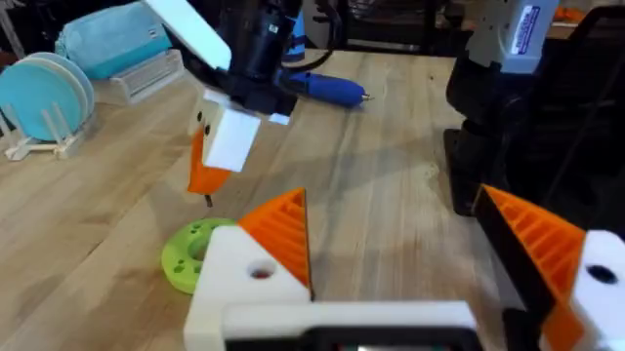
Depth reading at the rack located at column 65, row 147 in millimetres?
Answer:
The depth is 520 millimetres.
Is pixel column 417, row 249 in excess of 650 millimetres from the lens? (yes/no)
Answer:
No
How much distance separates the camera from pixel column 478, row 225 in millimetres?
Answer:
I'd say 405 millimetres.
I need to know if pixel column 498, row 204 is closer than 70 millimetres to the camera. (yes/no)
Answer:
No
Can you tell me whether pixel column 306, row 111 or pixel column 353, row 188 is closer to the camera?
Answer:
Pixel column 353, row 188, I think.
